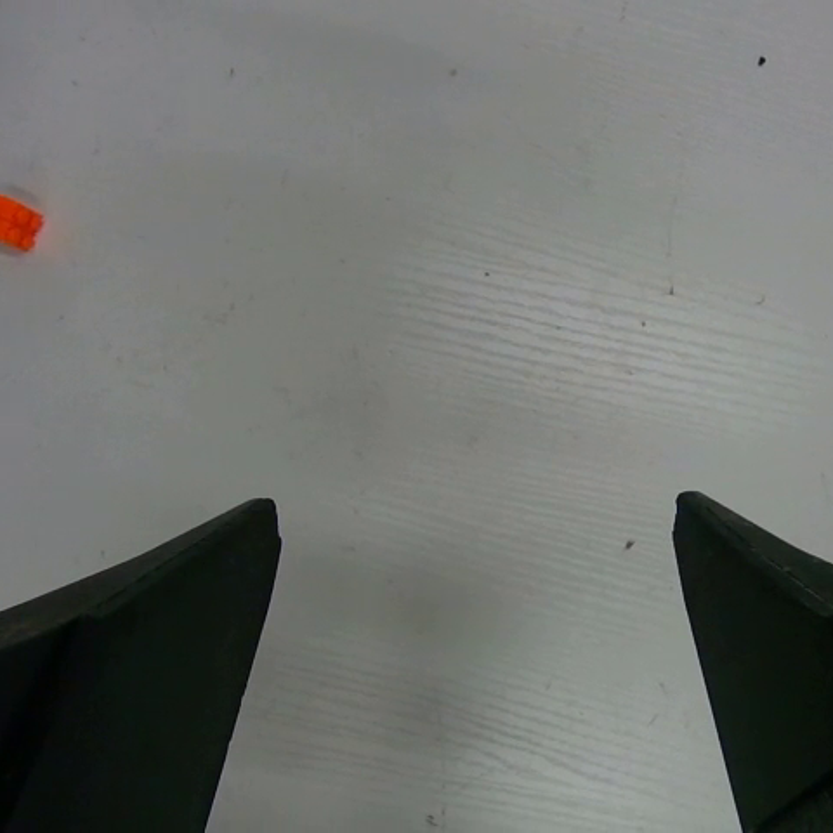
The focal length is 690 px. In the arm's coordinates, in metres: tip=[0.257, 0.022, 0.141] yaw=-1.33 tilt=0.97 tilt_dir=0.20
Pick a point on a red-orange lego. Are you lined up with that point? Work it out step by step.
Red-orange lego: at (0, 217)
Where the gripper would land if it went straight down: (470, 500)
Gap right in the image: about -0.170 m
Gap up in the image: about 0.106 m
Image right, in the arm's axes = (cos(yaw), sin(yaw)) = (cos(-1.33), sin(-1.33)) = (0.238, -0.971)
Image up, in the arm's axes = (-sin(yaw), cos(yaw)) = (0.971, 0.238)
Move = gap right * image right + gap up * image up = -0.170 * (0.238, -0.971) + 0.106 * (0.971, 0.238) = (0.062, 0.190) m
Target = tip + move = (0.257, 0.022) + (0.062, 0.190) = (0.319, 0.212) m
Length of the move = sqrt(0.062^2 + 0.190^2) = 0.200 m
Lined up (within 0.02 m)? 0.200 >= 0.02, so no
